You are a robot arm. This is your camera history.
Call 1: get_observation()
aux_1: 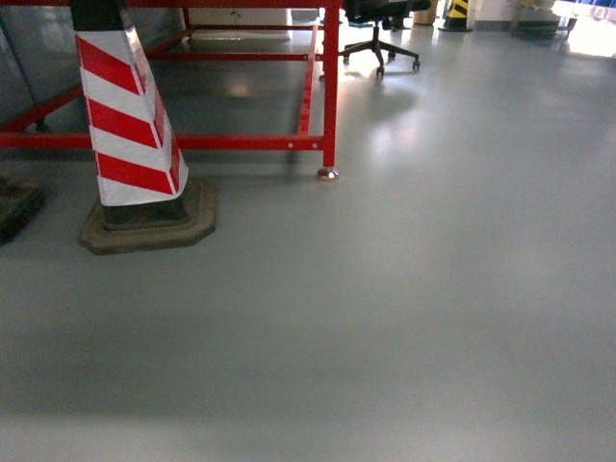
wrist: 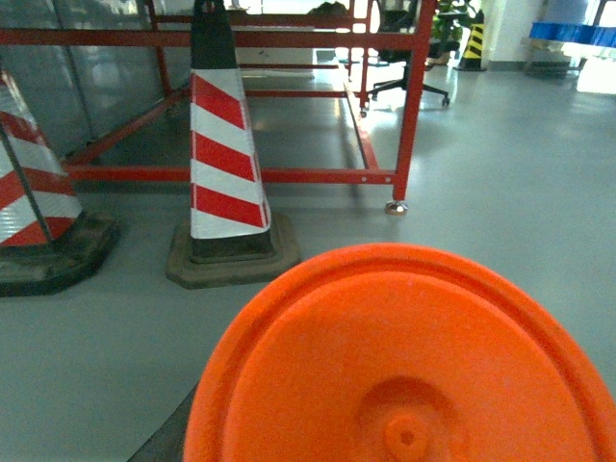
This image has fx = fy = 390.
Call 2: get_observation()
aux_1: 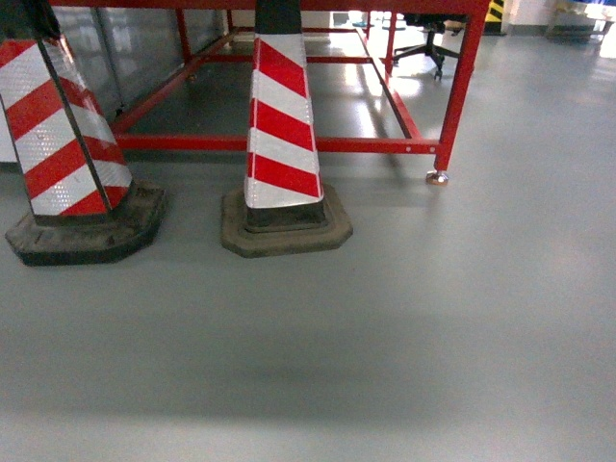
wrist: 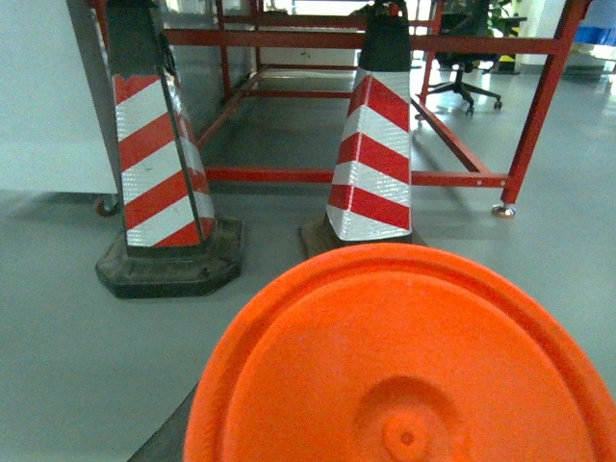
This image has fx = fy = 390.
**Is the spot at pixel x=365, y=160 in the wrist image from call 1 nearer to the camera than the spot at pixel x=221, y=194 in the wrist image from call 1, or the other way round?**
the spot at pixel x=221, y=194 in the wrist image from call 1

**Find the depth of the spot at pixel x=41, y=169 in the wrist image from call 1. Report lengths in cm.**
around 99.7 cm

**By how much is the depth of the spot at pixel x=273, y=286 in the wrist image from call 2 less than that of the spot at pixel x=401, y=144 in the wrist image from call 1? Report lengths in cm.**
118.5 cm

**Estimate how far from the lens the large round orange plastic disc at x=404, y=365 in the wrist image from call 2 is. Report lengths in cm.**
around 8.5 cm

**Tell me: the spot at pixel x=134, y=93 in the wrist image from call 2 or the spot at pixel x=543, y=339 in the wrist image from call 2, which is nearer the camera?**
the spot at pixel x=543, y=339 in the wrist image from call 2

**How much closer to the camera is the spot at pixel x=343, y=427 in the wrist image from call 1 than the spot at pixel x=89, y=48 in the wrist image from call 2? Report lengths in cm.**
98.4 cm

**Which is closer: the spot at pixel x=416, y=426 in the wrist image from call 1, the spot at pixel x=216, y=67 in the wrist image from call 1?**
the spot at pixel x=416, y=426 in the wrist image from call 1

